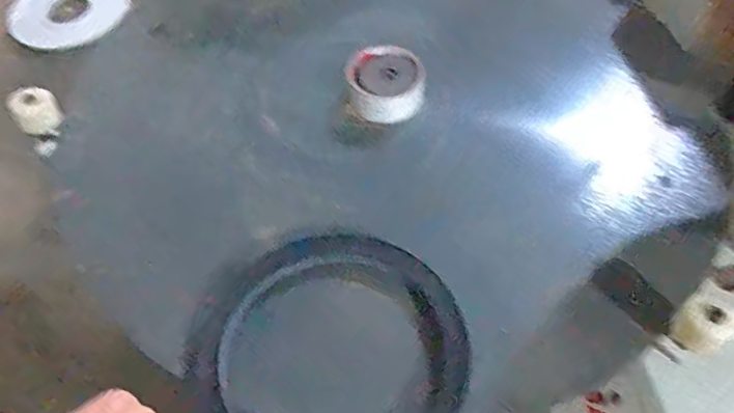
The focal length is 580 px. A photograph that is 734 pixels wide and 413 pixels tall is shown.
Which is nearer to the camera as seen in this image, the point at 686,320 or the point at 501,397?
the point at 686,320

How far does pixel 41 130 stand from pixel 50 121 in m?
0.013

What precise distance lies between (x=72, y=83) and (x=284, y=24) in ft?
0.937

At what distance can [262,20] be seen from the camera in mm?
718

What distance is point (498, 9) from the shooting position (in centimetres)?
77.9

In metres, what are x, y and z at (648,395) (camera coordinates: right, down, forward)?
(0.253, 0.170, 0.522)

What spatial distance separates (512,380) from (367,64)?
1.462 feet

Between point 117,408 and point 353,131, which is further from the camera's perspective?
point 353,131

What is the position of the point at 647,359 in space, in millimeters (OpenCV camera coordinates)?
(256, 140, 531)

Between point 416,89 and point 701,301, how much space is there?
0.347m

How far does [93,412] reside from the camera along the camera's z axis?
328 millimetres

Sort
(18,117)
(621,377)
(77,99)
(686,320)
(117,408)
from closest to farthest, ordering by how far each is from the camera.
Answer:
(117,408), (686,320), (621,377), (18,117), (77,99)

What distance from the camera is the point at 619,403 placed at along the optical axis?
53.8 cm

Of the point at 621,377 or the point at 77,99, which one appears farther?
the point at 77,99

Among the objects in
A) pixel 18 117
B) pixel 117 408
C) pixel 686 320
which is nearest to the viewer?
pixel 117 408

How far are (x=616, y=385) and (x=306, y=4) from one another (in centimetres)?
56.3

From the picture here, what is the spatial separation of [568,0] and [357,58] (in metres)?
0.320

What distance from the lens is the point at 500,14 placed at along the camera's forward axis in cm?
77.8

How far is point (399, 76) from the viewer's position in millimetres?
649

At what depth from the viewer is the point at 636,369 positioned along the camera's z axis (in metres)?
0.536

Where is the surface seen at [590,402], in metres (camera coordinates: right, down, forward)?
(0.213, 0.186, 0.554)

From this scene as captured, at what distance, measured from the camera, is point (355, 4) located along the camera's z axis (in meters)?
0.753

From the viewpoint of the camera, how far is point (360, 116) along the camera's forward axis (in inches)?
25.21
